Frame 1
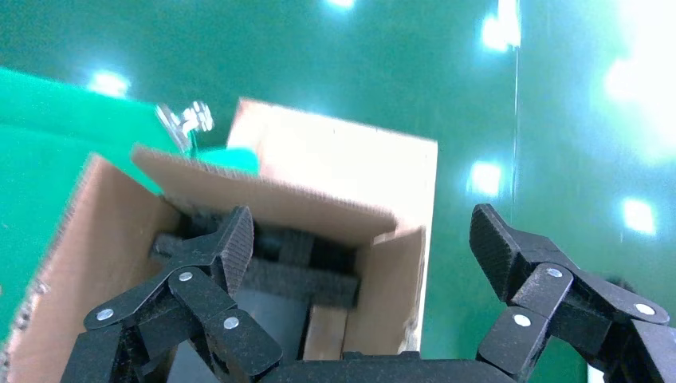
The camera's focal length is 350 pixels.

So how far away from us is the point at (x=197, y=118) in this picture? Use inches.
17.4
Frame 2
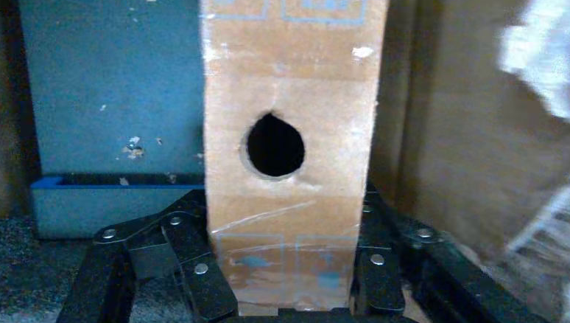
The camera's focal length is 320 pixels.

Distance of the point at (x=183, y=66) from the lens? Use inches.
7.7
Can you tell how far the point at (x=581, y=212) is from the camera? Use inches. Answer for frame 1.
20.3
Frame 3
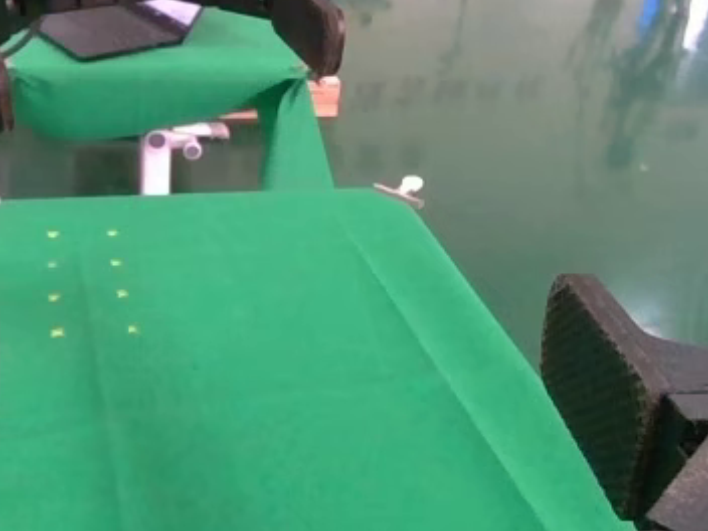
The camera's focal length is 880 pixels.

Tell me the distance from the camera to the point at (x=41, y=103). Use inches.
53.5
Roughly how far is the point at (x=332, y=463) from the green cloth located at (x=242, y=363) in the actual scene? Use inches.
5.6
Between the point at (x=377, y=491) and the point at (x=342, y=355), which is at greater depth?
point at (x=342, y=355)
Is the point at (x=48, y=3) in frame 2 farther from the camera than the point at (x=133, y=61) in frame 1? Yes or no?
No
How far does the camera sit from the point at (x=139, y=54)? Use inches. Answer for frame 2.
7.5
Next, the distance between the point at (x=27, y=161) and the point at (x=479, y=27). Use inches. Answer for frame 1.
24.9
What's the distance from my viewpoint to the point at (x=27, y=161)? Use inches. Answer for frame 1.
16.0
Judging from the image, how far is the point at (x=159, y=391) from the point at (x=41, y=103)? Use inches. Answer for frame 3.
30.5
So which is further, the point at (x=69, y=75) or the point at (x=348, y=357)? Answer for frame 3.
point at (x=69, y=75)
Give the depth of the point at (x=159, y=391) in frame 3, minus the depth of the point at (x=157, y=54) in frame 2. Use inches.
22.7
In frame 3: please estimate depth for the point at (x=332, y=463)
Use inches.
28.8
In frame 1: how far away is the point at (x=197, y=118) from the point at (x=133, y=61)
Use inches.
4.4
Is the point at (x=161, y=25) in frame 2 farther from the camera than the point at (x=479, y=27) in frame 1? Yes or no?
No
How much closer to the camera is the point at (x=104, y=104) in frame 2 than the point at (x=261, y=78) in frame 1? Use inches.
10.5
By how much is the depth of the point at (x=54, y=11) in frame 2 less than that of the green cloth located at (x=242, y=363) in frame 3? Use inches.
25.1
